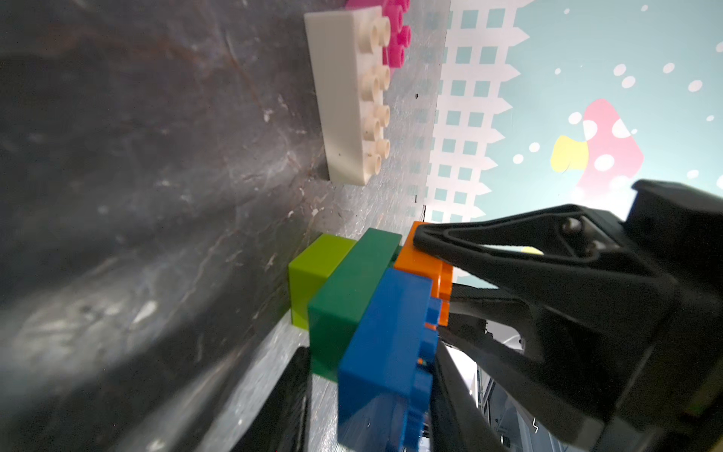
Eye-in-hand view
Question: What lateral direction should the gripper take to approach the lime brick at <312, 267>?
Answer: left

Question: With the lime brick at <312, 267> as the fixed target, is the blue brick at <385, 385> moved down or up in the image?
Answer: up

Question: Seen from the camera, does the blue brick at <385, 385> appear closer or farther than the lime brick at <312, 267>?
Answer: closer

